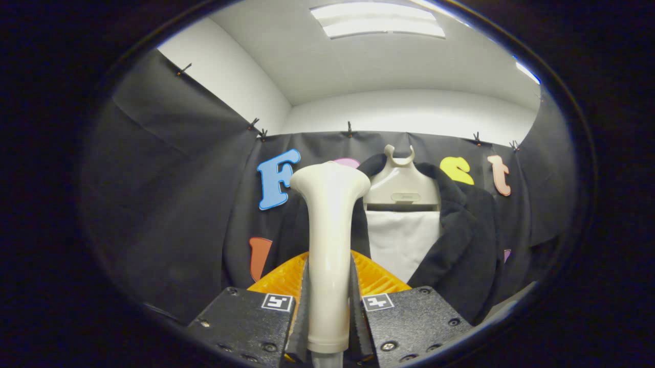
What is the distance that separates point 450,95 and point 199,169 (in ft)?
6.825

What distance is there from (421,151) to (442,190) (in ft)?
2.085

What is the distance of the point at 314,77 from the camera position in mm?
1412

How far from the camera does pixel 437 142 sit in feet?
2.458

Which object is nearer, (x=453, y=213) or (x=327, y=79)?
(x=453, y=213)

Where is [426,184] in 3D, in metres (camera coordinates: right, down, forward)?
(0.159, -0.003, 0.245)

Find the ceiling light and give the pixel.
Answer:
[378, 20]

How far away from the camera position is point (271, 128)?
1538mm

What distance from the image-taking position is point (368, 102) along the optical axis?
1.368 m

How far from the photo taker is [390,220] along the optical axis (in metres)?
0.214

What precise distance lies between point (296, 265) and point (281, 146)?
948 mm

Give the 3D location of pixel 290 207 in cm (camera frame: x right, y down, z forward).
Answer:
(-7.2, 4.3, 27.8)

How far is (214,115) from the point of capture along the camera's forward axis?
63.5 centimetres

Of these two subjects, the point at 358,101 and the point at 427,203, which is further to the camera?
the point at 358,101

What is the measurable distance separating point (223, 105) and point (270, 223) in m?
0.820

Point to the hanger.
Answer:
[401, 184]

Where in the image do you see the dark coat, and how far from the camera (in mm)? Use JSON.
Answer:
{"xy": [460, 240], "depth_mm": 148}

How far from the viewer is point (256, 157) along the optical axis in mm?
909

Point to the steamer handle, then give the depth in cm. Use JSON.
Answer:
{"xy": [328, 245], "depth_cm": 11.4}

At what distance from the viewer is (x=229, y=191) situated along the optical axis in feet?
2.328

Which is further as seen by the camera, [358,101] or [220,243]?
[358,101]
